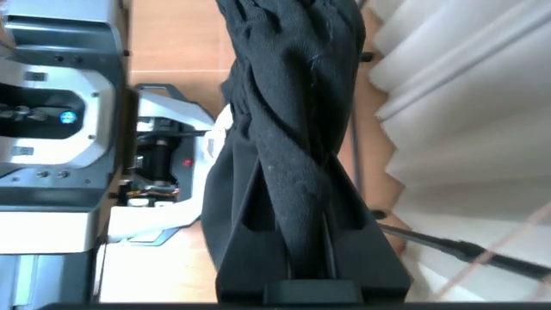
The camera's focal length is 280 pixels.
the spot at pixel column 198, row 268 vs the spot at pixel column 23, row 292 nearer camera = spot at pixel column 23, row 292
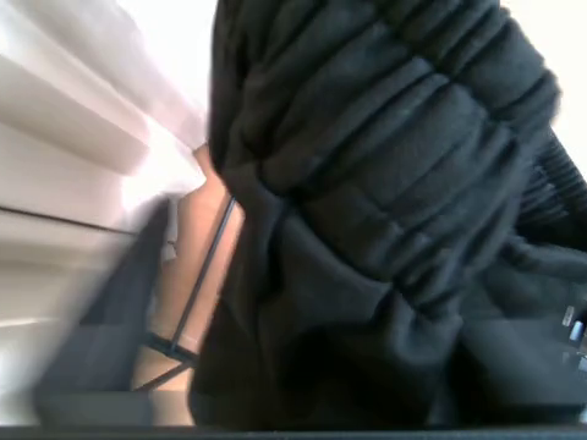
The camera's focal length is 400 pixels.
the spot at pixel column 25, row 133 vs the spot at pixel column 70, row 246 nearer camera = spot at pixel column 25, row 133
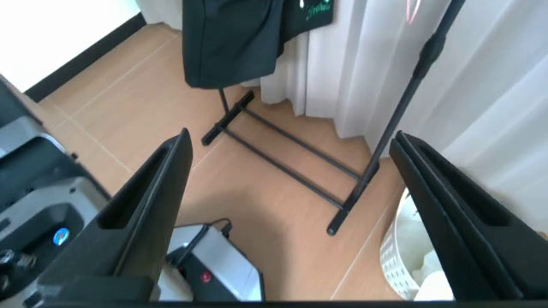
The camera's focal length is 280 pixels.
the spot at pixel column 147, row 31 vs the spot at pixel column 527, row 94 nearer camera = spot at pixel column 527, row 94
